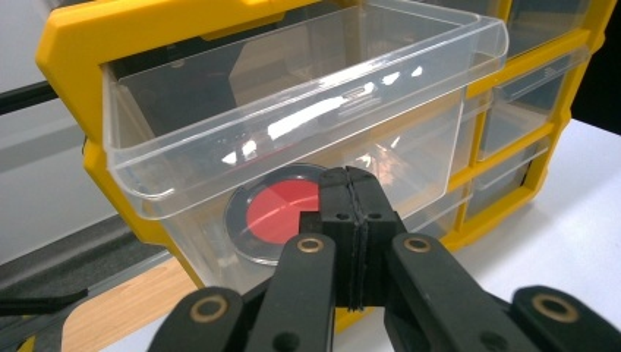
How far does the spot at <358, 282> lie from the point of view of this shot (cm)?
8.5cm.
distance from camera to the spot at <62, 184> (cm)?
119.0cm.
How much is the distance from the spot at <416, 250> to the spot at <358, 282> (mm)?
21mm.
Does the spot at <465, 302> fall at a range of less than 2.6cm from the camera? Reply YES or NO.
NO.
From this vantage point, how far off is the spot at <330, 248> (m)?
0.073m.
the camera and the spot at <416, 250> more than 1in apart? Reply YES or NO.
YES.
